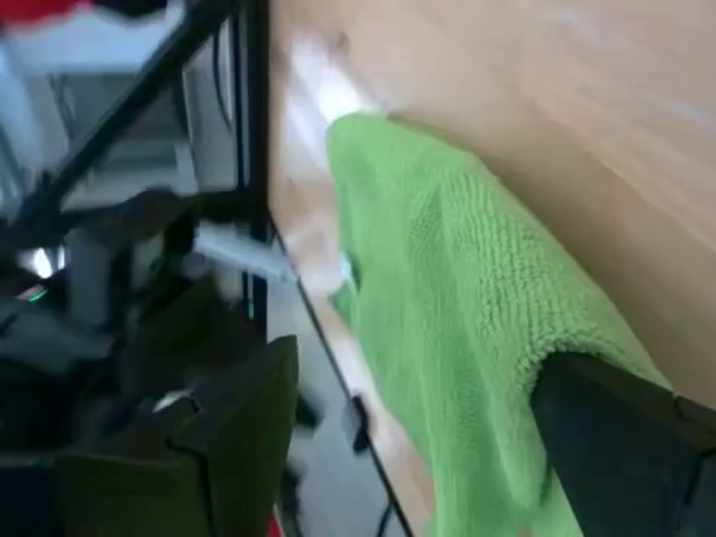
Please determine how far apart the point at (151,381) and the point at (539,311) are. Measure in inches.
~5.8 in
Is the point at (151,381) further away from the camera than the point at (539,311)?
yes
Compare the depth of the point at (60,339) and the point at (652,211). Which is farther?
The more distant is the point at (60,339).
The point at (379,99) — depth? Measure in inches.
It's roughly 9.8 in from the lens.
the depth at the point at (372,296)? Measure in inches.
That's 9.6 in.
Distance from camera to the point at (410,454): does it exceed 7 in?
yes
